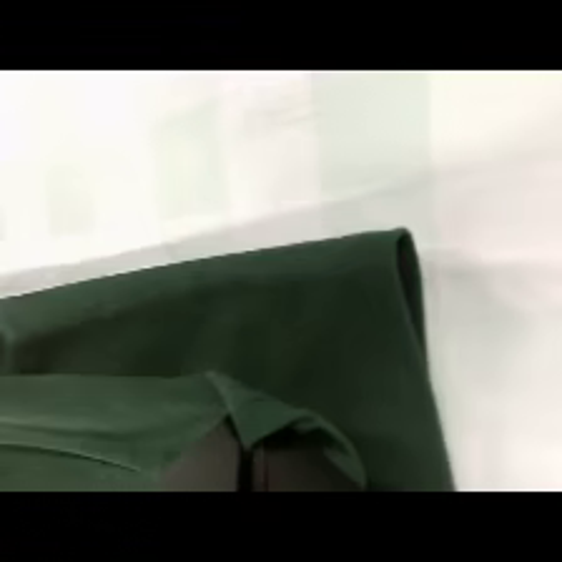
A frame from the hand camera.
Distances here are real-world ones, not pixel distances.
(1) Compute the norm of the vector from pixel <493, 179> to pixel <297, 139>. No need to be exact.
Solution: Roughly 0.07 meters.
(2) Compute the norm of the vector from pixel <387, 94> to pixel <412, 176>. No need to be exact.
Solution: Roughly 0.03 meters.
(3) Compute the norm of the vector from pixel <51, 106> to pixel <347, 186>. No need to be exact.
Solution: Roughly 0.17 meters.
(4) Check: pixel <412, 176> nearer than 0.12 meters to camera? True or false?
Solution: False.
